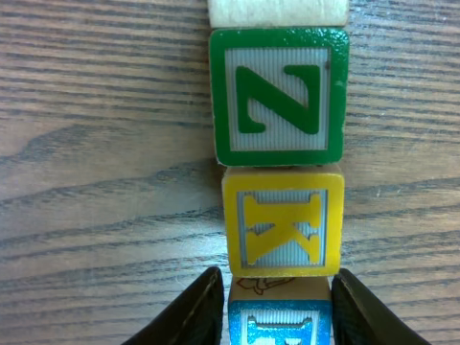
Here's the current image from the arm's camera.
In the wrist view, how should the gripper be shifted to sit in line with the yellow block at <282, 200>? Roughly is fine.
Right: 0 centimetres / up: 3 centimetres
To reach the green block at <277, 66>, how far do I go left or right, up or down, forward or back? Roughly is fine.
Right: 0 centimetres / up: 6 centimetres / back: 0 centimetres
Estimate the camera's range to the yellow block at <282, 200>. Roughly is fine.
8 centimetres
